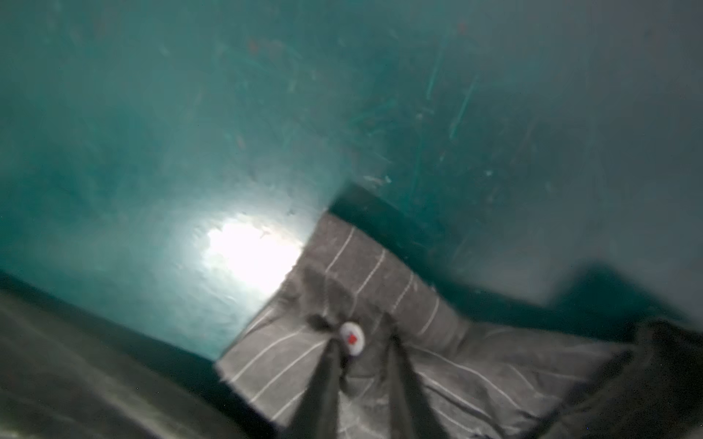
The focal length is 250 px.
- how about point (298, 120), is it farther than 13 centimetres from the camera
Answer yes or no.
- no
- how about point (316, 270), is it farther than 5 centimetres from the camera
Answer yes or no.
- yes
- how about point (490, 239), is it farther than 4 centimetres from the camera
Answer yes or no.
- yes
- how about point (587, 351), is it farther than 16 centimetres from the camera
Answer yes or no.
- no
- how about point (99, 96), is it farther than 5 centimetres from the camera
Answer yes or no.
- yes
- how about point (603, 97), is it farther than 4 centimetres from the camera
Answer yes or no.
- yes
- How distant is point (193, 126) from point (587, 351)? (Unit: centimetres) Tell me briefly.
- Approximately 15.5 centimetres.
